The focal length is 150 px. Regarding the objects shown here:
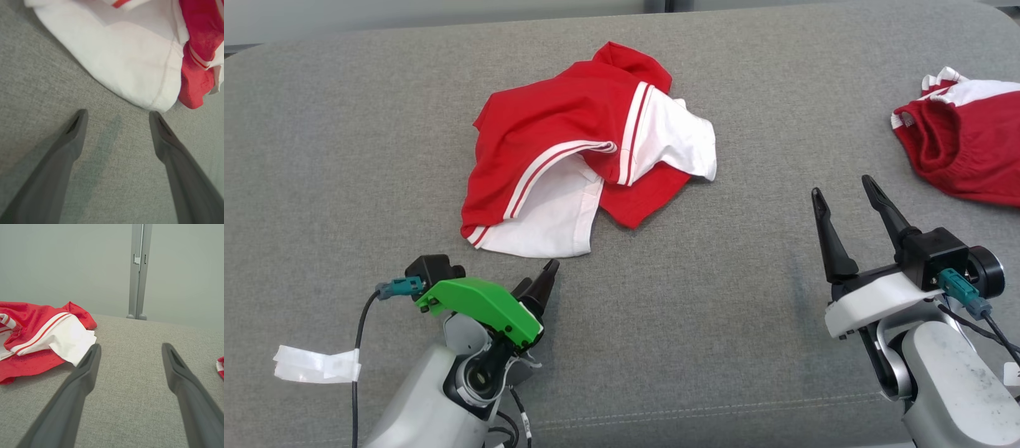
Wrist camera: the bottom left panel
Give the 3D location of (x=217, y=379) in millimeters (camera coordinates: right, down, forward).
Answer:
(166, 69, 226)

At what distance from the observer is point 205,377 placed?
0.751 ft

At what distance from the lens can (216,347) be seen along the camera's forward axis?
300 mm

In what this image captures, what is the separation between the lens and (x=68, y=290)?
2.450ft

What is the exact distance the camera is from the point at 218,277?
54.7cm

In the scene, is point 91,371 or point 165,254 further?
point 165,254

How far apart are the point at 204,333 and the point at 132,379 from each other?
0.771ft

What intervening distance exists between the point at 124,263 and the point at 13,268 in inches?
21.70

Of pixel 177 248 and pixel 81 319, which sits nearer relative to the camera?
pixel 81 319

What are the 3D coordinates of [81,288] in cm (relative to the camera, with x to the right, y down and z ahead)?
(-13.9, -21.9, 72.4)

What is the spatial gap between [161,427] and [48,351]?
0.192m

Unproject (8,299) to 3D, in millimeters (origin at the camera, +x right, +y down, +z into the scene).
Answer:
(-567, -201, 879)

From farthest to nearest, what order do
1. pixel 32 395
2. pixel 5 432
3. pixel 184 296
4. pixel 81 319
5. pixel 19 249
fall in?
pixel 19 249 → pixel 184 296 → pixel 81 319 → pixel 32 395 → pixel 5 432

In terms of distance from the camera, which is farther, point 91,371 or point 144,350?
point 144,350

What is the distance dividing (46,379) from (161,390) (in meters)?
0.166

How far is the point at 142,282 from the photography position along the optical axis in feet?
2.094

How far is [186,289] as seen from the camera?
60.4 cm

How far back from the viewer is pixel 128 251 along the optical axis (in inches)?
23.09

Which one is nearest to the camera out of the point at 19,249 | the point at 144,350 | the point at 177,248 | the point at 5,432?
the point at 5,432

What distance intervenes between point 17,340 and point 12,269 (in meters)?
0.707

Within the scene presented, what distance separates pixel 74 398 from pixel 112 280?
651mm

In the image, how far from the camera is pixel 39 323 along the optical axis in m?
0.269

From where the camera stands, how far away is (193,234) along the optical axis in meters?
0.504
